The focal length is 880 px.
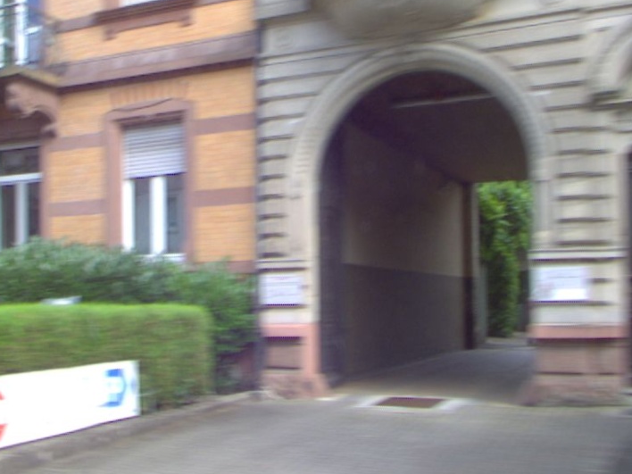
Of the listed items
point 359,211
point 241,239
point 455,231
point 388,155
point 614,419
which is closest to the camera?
point 614,419

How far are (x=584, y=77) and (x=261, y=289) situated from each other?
4.58 m

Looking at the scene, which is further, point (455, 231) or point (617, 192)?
point (455, 231)

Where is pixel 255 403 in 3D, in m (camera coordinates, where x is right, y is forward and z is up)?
(-0.77, 11.13, -2.05)

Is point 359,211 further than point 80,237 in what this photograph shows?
Yes

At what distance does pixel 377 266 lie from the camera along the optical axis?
16.0 metres

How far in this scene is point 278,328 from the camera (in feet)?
37.6

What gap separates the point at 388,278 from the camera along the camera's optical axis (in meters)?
16.7

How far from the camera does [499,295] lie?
29.6 m

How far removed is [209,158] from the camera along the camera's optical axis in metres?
12.3

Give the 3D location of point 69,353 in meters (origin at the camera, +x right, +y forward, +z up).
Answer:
(-2.24, 7.72, -1.02)

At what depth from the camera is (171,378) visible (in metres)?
9.48

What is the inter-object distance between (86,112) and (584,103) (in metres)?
7.00

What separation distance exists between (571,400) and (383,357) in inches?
244

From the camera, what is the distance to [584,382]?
1022cm

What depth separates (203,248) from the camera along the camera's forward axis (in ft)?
40.2

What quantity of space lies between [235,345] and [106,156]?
348 cm

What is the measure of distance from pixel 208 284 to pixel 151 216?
6.63ft

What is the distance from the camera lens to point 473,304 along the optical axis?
23.3 meters

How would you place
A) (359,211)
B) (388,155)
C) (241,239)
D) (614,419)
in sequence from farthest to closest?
(388,155) > (359,211) > (241,239) > (614,419)

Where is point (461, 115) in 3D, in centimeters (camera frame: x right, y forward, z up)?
(230, 1474, 188)

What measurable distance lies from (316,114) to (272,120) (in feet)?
2.03

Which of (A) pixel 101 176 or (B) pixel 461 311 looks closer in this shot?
(A) pixel 101 176
